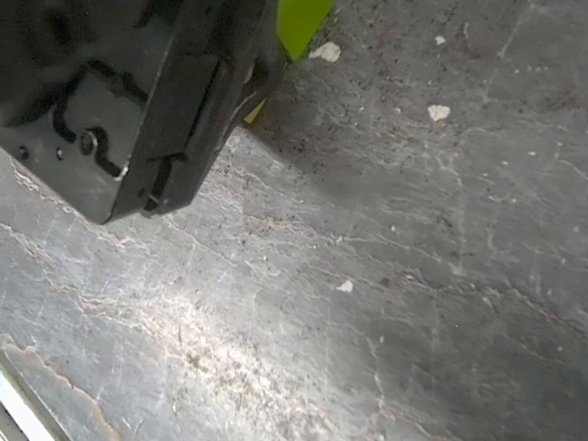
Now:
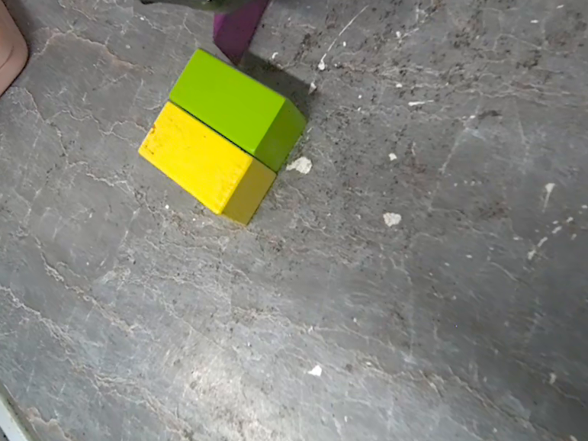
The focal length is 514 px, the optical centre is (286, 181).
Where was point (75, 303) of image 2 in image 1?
[54, 215]
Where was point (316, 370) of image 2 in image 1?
[346, 285]
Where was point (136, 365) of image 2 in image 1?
[128, 284]
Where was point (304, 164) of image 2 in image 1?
[332, 50]
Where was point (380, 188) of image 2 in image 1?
[425, 76]
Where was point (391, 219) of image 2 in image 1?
[438, 112]
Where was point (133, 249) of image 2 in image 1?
hidden
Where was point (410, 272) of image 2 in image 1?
[460, 173]
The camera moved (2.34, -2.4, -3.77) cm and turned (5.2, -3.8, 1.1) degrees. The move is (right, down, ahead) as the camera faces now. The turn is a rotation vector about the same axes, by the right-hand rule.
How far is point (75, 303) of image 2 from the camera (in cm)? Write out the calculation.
Same point in image 1: (54, 215)
Lens distortion: small, but non-square pixels can throw off triangulation
Depth by eye ≈ 28.8 cm
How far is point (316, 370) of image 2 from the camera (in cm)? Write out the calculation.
Same point in image 1: (346, 285)
Lens distortion: small, but non-square pixels can throw off triangulation
Depth by eye ≈ 22.9 cm
